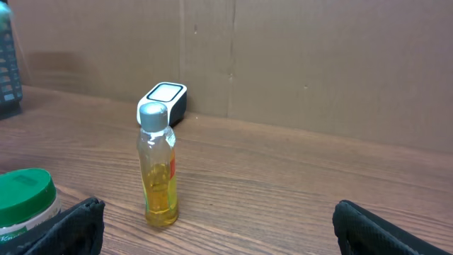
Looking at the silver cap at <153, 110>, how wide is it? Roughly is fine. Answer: 3 centimeters
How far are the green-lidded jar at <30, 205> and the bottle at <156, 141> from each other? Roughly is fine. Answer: 14 centimeters
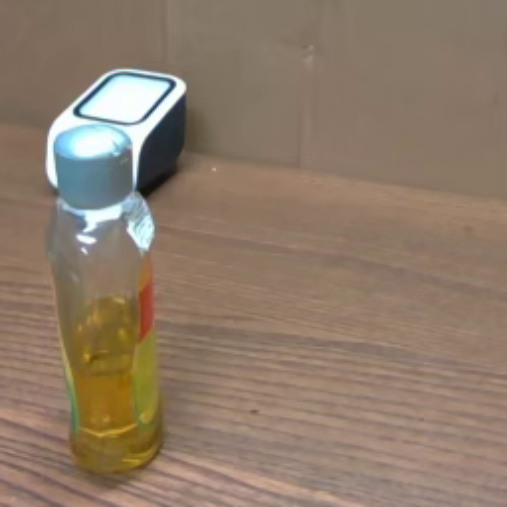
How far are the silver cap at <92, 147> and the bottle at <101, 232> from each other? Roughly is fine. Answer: 4 centimeters
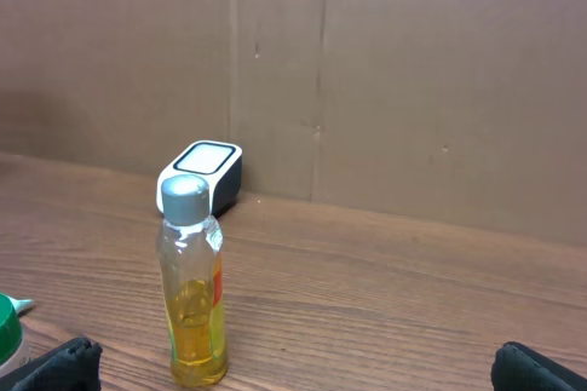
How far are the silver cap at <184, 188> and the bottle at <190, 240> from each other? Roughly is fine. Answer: 4 centimeters
